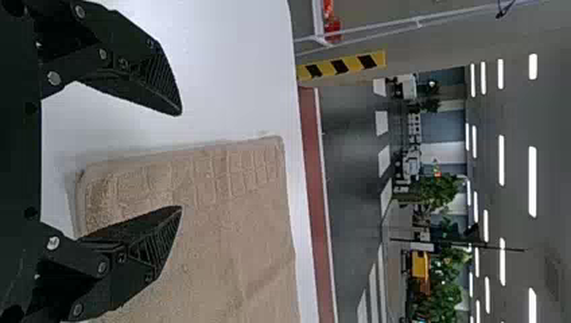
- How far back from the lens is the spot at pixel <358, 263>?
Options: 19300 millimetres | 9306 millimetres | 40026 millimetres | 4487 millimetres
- 4487 millimetres
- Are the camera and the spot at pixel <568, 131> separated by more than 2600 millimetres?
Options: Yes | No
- Yes
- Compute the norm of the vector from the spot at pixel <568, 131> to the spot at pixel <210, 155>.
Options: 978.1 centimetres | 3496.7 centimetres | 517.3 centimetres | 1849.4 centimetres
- 517.3 centimetres
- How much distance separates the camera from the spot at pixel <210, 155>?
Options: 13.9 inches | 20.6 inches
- 13.9 inches
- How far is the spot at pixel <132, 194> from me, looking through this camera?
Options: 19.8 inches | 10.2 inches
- 10.2 inches
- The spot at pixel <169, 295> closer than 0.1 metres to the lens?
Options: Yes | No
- No
